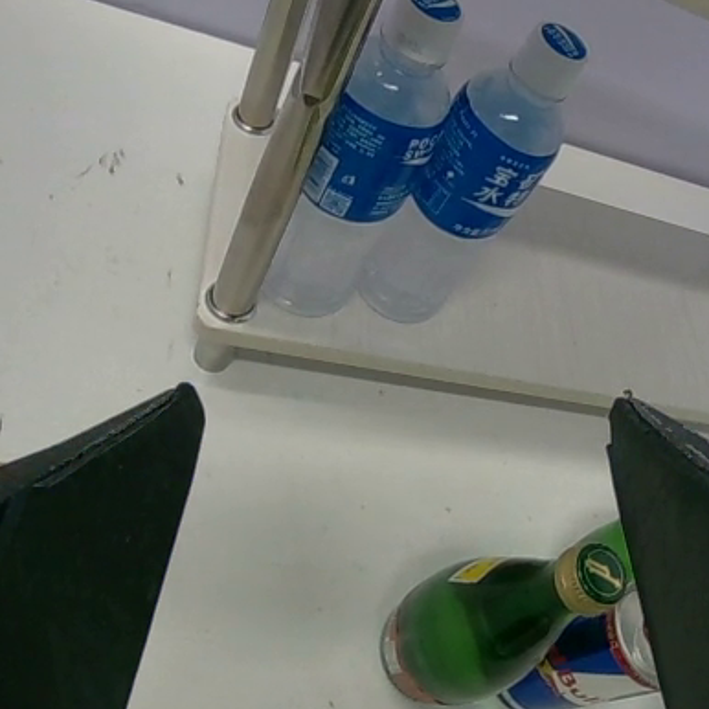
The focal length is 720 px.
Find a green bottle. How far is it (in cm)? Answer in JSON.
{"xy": [467, 630], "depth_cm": 34.2}
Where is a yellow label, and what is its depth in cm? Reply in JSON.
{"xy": [472, 572], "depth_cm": 36.1}
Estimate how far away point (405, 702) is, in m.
0.415
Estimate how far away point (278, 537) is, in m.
0.434
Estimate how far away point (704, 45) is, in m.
0.697
